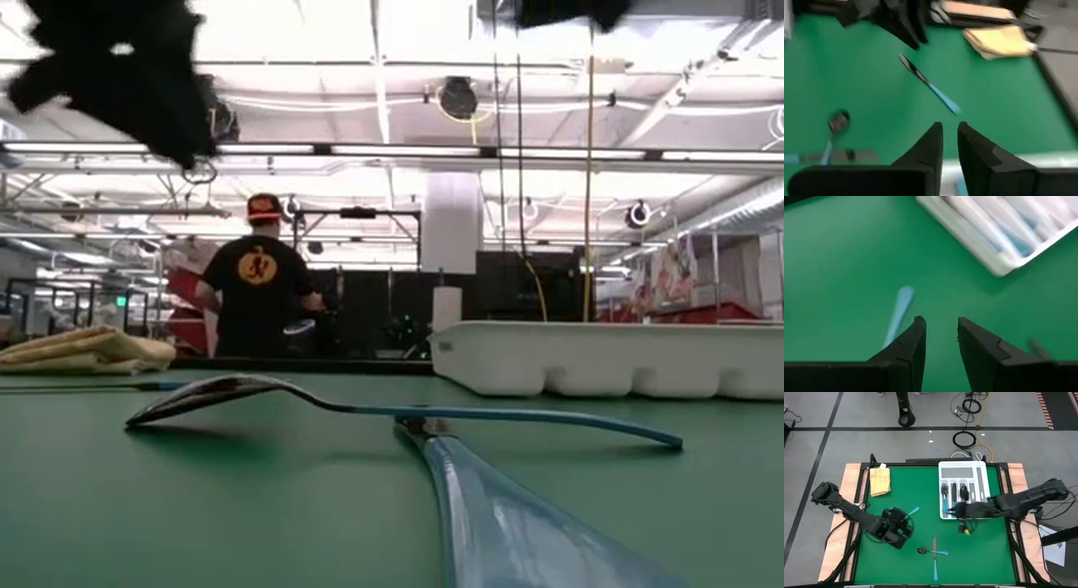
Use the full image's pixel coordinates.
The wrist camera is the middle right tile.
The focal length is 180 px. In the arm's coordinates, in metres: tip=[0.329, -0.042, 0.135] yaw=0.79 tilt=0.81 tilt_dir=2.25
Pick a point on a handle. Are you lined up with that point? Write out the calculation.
Handle: pixel (899, 307)
Spot straight below the gripper: (920, 357)
Error right in the image: about -0.032 m
Error up in the image: about 0.072 m
Image right, in the arm's axes = (cos(yaw), sin(yaw)) = (cos(0.79), sin(0.79)) = (0.704, 0.710)
Image up, in the arm's axes = (-sin(yaw), cos(yaw)) = (-0.710, 0.704)
Move = error right * image right + error up * image up = -0.032 * (0.704, 0.710) + 0.072 * (-0.710, 0.704) = (-0.074, 0.028) m
Goal = tip + move = (0.329, -0.042) + (-0.074, 0.028) = (0.255, -0.014) m
Distance to move = sqrt((-0.074)^2 + 0.028^2) = 0.079 m
Lined up (within 0.02 m)? 0.079 >= 0.02, so no
